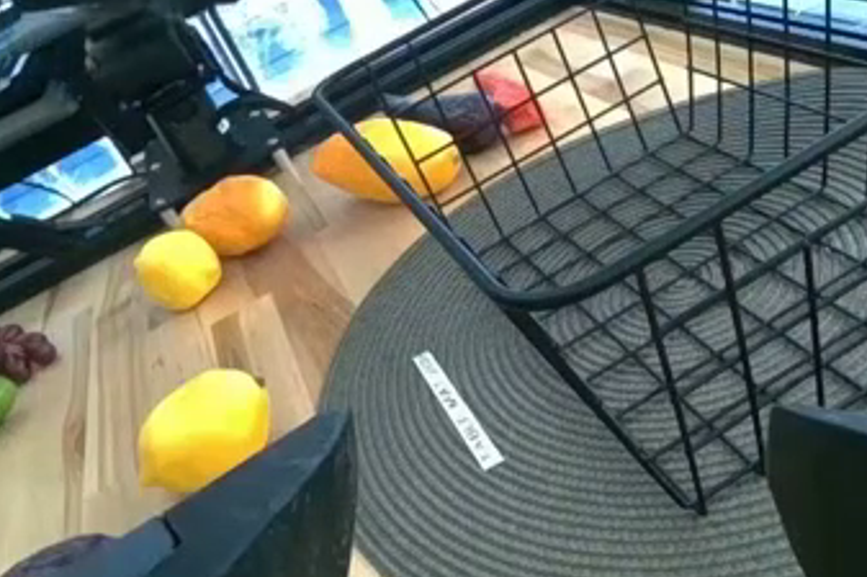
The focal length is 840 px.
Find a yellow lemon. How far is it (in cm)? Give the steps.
Pixel: (207, 423)
Endpoints: (143, 469), (263, 389)
Apparent size = √((263 - 143)² + (469 - 389)²) = 144 px
Actual size ≈ 6.5 cm
Distance = focal length × actual size / apparent size = 840 × 6.5 / 144 = 37.9 cm
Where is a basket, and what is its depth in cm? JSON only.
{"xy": [744, 88], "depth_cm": 53.2}
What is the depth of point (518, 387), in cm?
38.4
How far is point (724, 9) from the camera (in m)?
0.630
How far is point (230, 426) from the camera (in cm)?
38.9
